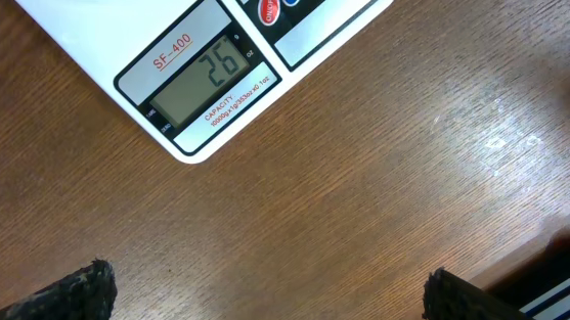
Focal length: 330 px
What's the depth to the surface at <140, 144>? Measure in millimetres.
The depth is 196 mm.

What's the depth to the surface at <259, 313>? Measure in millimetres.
The depth is 239 mm.

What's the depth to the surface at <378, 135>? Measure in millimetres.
The depth is 211 mm.

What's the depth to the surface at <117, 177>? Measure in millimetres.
The depth is 200 mm.

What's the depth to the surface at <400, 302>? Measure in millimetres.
The depth is 250 mm.

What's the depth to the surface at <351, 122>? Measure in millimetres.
The depth is 206 mm.

